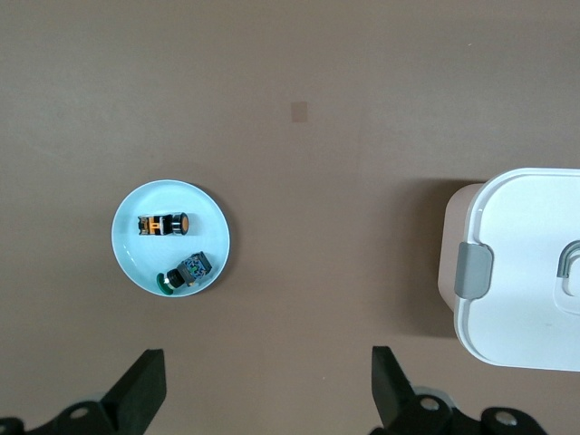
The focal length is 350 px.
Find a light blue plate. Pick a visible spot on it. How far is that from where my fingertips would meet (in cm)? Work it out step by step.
Where the fingertips would meet: pixel (270, 354), depth ≈ 16.4 cm
Light blue plate: pixel (143, 256), depth ≈ 56.2 cm
Ahead = object depth - fingertip depth = 56.2 - 16.4 = 39.8 cm
Right of the fingertips ≈ -22.9 cm
Down from the fingertips ≈ -0.7 cm
Distance = √(ahead² + right² + down²) = √(39.8² + (-22.9)² + (-0.7)²) = 45.9 cm
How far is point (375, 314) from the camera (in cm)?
56.7
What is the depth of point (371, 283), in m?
0.559
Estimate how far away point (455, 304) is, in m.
0.412
